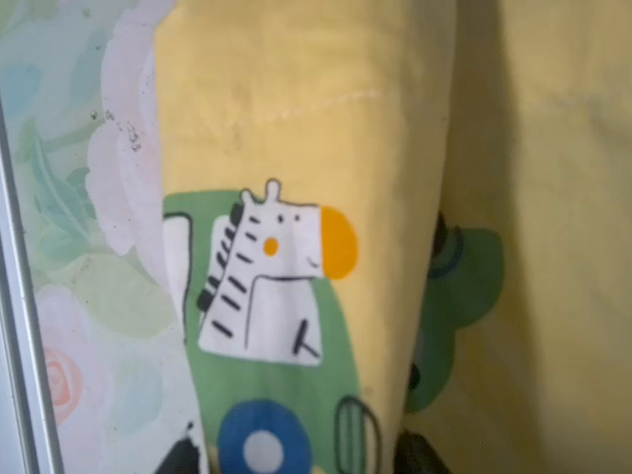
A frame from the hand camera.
In the camera on the hand, the pillowcase seen at (306, 77) is how much up or down from the gripper center line? (in millimeters)
up: 69
Tell me the sideways distance I'd have to cover to line up with the pillowcase seen at (306, 77). (in millimeters)
right: 4
Tell me the along-axis distance from the gripper's tips to the pillowcase seen at (306, 77). (in millimeters) Leave out the unit.
34
